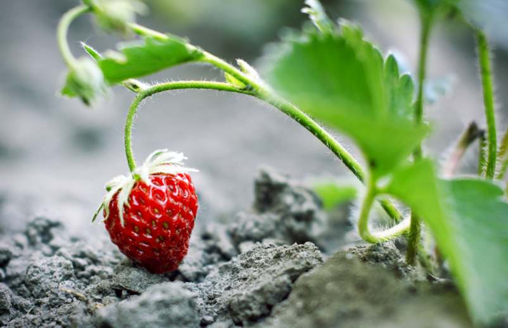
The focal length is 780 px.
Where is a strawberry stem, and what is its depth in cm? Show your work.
Location: (254, 92)
Opposite edges: (130, 27), (400, 215)
Apparent size = sqrt((400 - 130)^2 + (215 - 27)^2) = 329 px
True size: about 9.0 cm
Distance from the camera = focal length * true size / apparent size = 780 * 9.0 / 329 = 21.3 cm
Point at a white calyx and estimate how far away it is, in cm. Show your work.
Location: (142, 175)
Opposite edges: (94, 216), (182, 153)
Apparent size = sqrt((182 - 94)^2 + (216 - 153)^2) = 108 px
True size: about 3.1 cm
Distance from the camera = focal length * true size / apparent size = 780 * 3.1 / 108 = 22.4 cm
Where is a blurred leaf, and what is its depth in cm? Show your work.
Location: (351, 92)
Opposite edges: (285, 42), (415, 145)
Apparent size = sqrt((415 - 285)^2 + (145 - 42)^2) = 166 px
True size: about 3.7 cm
Distance from the camera = focal length * true size / apparent size = 780 * 3.7 / 166 = 17.4 cm
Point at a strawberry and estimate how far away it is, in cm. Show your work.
Location: (153, 211)
Opposite edges: (147, 268), (159, 151)
Apparent size = sqrt((159 - 147)^2 + (268 - 151)^2) = 118 px
True size: about 3.3 cm
Distance from the camera = focal length * true size / apparent size = 780 * 3.3 / 118 = 21.8 cm
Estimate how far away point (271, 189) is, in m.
0.285
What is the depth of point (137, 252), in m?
0.218
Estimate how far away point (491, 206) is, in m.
0.176
